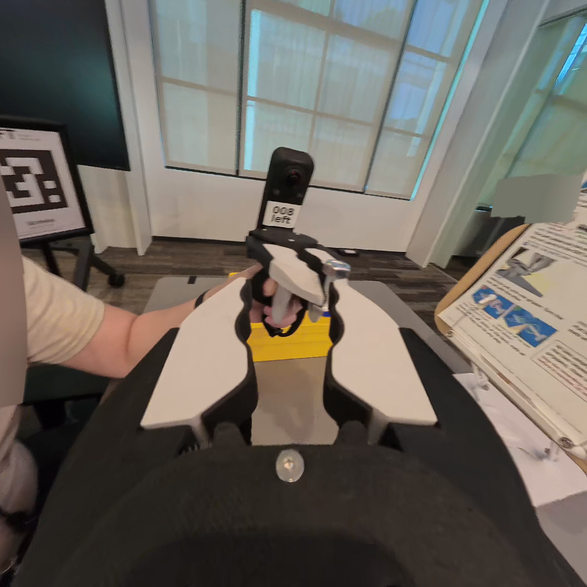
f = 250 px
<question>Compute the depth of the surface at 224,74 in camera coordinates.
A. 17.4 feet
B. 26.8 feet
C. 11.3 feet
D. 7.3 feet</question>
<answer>D.</answer>
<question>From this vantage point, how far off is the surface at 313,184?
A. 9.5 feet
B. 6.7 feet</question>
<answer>A.</answer>
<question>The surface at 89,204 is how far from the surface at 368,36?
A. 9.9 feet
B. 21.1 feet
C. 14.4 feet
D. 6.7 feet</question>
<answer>A.</answer>
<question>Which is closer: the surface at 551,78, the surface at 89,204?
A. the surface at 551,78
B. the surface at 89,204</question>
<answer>B.</answer>
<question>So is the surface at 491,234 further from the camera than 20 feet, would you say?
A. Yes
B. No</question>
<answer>B.</answer>
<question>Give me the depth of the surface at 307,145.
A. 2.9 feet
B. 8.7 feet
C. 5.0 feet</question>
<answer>B.</answer>
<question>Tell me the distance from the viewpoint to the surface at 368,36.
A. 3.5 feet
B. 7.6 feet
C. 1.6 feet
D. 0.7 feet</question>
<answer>B.</answer>
